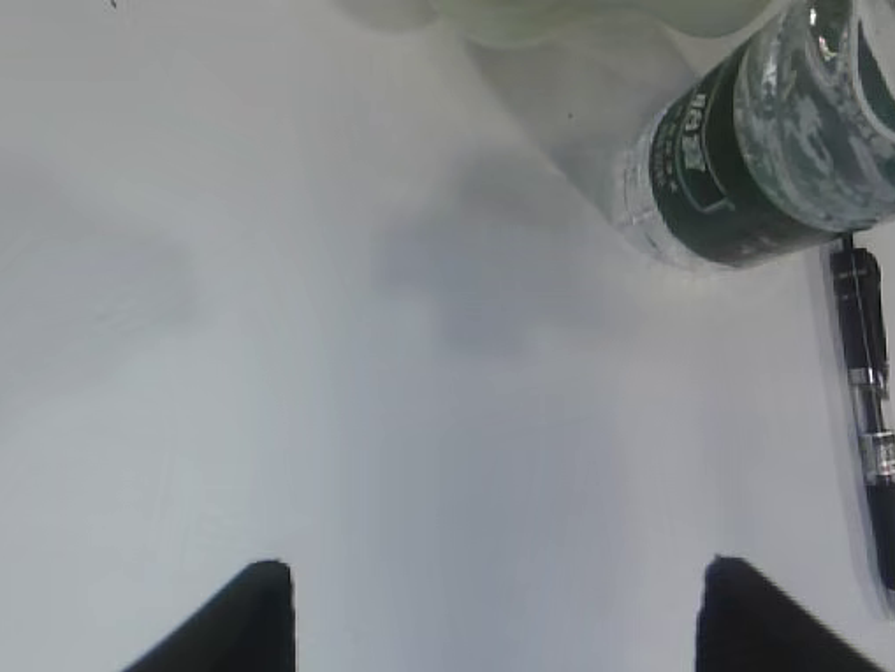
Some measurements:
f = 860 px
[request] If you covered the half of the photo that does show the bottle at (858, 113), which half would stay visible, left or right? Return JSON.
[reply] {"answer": "left"}
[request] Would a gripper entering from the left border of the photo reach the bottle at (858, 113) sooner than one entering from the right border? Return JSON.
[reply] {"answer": "no"}
